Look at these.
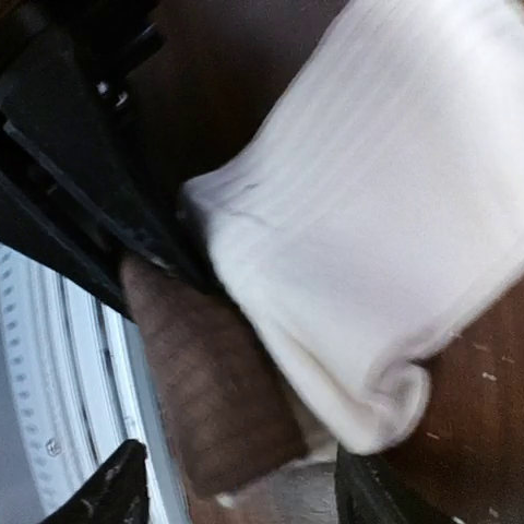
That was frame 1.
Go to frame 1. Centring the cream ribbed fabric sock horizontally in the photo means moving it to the left.
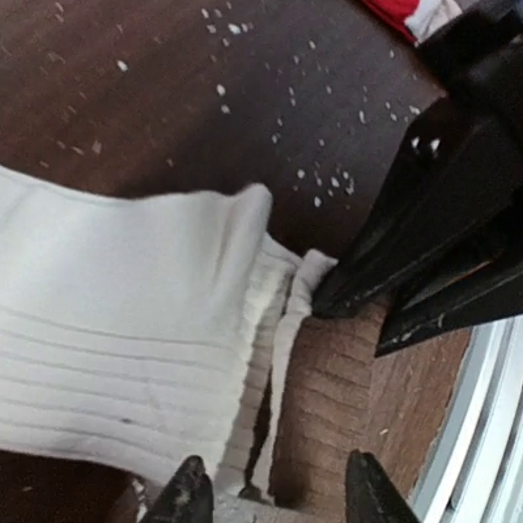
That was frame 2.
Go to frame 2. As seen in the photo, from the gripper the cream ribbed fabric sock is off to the left.
